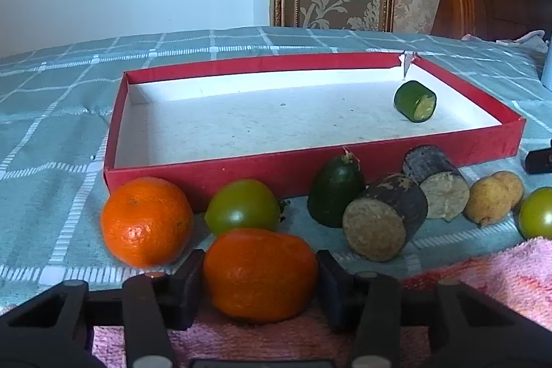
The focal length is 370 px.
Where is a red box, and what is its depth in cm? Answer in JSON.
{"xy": [204, 125], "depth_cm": 30.0}
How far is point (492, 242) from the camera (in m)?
0.180
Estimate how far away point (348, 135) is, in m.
0.291
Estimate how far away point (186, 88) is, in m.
0.352
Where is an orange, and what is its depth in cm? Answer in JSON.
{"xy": [260, 274], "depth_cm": 12.2}
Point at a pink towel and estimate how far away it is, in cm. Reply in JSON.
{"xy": [546, 276], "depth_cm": 13.4}
